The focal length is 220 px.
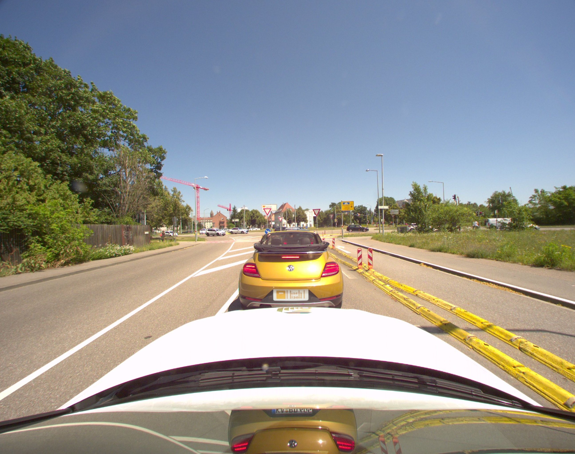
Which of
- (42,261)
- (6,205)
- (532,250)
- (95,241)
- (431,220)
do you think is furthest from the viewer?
(431,220)

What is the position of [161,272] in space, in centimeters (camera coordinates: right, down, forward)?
(-484, 174, 802)

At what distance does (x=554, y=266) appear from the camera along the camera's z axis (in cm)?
613

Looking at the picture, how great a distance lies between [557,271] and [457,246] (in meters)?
4.46

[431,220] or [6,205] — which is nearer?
[6,205]

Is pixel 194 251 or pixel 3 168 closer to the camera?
pixel 3 168

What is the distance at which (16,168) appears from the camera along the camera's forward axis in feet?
35.3

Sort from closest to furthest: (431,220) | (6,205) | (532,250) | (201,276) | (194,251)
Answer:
(201,276), (532,250), (6,205), (194,251), (431,220)

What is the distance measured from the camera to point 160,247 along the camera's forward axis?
1841 cm

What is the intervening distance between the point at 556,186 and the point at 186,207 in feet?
236

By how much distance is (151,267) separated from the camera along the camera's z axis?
939cm

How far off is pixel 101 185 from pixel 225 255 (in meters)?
11.8

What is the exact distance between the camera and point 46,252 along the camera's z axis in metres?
9.85

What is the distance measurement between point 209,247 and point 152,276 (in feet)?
37.6

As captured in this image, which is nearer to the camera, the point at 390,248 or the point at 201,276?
the point at 201,276

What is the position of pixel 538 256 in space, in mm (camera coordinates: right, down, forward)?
(7799, 958, 6804)

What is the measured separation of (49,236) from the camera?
391 inches

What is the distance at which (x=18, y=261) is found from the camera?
8937 millimetres

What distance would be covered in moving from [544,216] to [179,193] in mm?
75875

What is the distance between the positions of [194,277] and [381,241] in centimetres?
1453

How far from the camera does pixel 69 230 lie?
10.3 meters

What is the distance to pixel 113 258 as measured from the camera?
1273 centimetres

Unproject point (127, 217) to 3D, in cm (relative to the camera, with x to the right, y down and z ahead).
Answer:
(-1239, -62, 1627)
